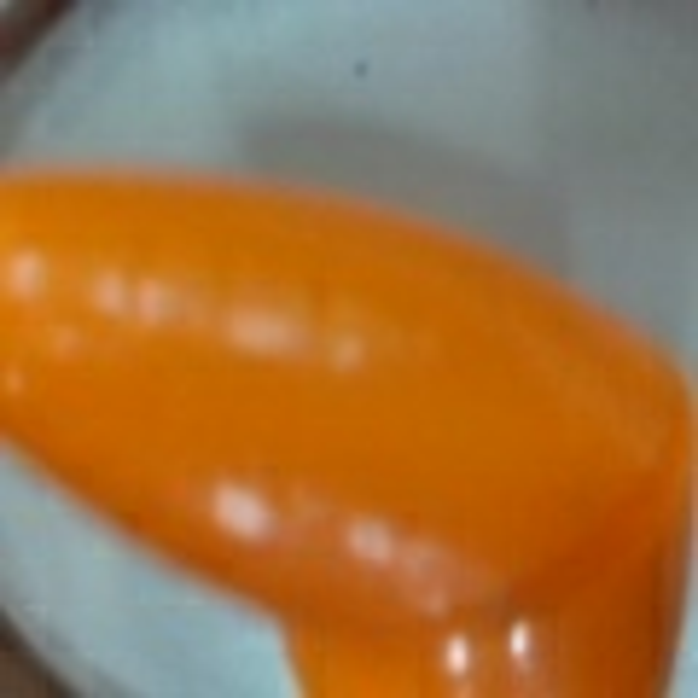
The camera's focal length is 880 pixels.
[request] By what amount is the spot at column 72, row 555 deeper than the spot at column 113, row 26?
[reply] 0.9 inches
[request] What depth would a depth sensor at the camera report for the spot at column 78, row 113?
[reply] 3.2 inches
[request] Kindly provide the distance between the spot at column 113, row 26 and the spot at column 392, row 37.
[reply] 1.0 inches
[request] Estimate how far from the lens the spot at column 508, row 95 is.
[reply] 3.0 inches
